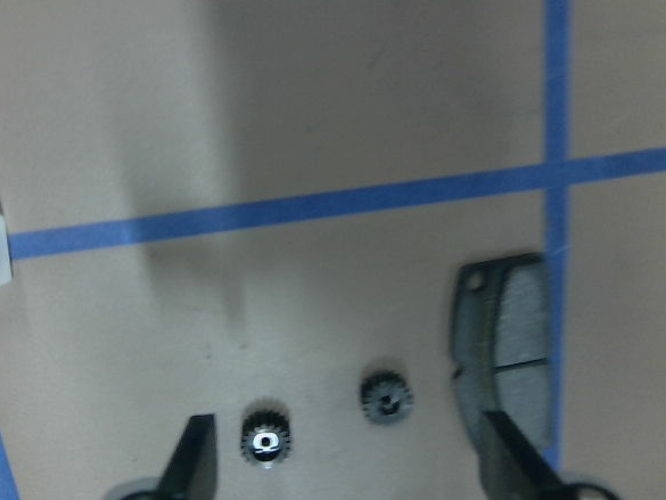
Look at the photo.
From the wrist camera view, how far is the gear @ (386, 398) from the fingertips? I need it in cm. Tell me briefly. The gear @ (386, 398) sits 7.0 centimeters from the gripper's fingertips.
